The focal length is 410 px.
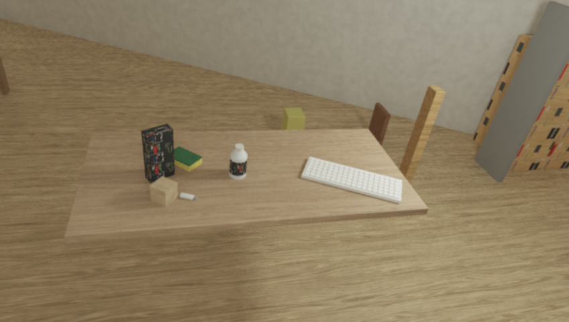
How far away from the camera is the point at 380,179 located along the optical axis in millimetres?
1495

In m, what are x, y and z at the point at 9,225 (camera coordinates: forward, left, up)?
(2.083, 1.406, -0.331)

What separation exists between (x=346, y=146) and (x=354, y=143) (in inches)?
2.02

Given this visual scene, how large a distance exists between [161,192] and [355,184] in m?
0.67

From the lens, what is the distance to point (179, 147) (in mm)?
1487

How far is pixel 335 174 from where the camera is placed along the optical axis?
148.9 cm

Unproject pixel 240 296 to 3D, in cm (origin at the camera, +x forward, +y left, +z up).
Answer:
(190.7, 20.6, -63.4)

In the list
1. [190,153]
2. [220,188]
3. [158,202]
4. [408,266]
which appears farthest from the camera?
[408,266]

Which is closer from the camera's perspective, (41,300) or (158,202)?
(158,202)

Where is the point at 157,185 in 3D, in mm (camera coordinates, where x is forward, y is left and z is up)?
(1252, 391, -75)

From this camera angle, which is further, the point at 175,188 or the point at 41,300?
the point at 41,300

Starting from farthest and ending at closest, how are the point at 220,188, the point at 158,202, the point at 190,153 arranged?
the point at 190,153 → the point at 220,188 → the point at 158,202

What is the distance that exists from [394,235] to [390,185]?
99.9 centimetres

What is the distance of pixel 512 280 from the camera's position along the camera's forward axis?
2197mm

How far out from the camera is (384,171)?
1573mm

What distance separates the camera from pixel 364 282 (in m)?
2.07

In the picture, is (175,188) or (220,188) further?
(220,188)

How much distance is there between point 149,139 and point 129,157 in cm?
24.3

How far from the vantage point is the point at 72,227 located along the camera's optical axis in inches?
45.26

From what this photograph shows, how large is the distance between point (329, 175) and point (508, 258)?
1.50 metres

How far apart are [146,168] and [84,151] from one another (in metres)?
1.59

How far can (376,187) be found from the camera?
1.45 metres

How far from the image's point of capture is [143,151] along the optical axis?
130.1 centimetres
